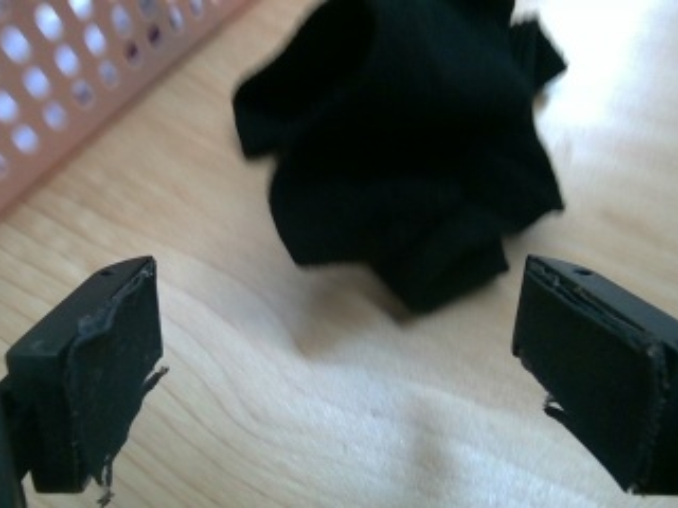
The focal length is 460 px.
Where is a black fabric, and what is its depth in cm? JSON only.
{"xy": [386, 104], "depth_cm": 11.9}
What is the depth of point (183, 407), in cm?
14.5
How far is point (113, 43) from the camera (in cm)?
19.0
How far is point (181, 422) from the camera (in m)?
0.143
